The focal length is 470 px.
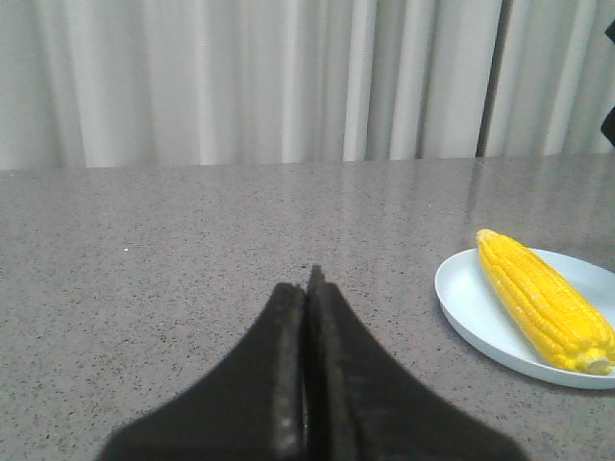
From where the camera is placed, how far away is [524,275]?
0.385m

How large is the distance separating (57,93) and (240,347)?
0.764 metres

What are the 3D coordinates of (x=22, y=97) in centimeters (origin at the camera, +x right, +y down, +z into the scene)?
(-42.5, -16.6, 70.6)

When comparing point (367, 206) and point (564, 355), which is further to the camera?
point (367, 206)

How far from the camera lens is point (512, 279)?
0.389 metres

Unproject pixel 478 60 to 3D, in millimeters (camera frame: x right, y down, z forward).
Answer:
(283, -249, 790)

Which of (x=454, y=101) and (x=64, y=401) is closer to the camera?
(x=64, y=401)

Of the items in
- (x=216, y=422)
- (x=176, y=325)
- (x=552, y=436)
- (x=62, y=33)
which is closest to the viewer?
(x=216, y=422)

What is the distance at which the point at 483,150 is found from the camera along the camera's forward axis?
867mm

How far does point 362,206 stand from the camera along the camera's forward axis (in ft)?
2.048

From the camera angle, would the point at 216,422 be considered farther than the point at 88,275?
No

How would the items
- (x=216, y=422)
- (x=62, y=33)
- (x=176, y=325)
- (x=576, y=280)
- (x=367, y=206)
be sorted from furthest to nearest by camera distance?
(x=62, y=33)
(x=367, y=206)
(x=576, y=280)
(x=176, y=325)
(x=216, y=422)

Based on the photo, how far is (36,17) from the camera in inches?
26.77

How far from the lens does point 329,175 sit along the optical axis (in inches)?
29.16

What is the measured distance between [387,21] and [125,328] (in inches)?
24.00

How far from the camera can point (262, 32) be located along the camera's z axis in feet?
2.400

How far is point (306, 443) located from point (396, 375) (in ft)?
0.061

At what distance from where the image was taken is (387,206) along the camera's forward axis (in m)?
0.625

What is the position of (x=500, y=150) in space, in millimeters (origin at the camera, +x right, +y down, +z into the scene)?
(352, -108, 869)

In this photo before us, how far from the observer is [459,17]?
77.7 cm

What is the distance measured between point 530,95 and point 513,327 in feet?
1.923

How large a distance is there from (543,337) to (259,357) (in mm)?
322

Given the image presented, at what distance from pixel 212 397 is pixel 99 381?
30.5cm
